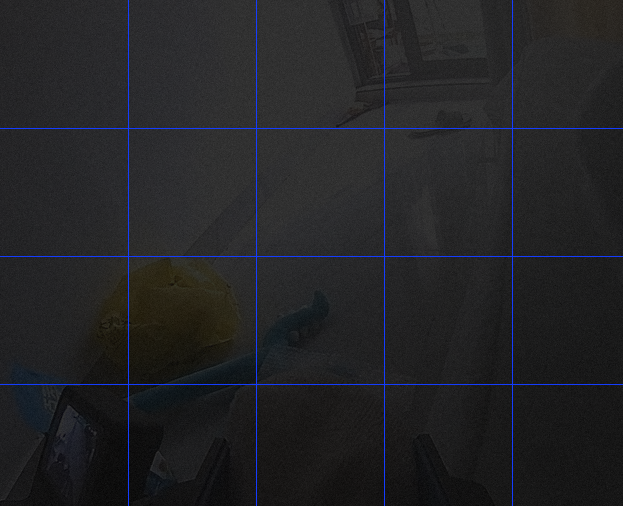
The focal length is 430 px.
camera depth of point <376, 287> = 98.0 centimetres.
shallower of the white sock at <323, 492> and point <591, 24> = The white sock at <323, 492>.
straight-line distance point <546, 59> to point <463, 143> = 78.1 centimetres.
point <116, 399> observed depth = 20.4 centimetres.
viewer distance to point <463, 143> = 145.9 centimetres.
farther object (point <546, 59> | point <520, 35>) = Point <520, 35>.
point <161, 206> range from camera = 112.6 centimetres.
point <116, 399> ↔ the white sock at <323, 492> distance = 16.2 centimetres.
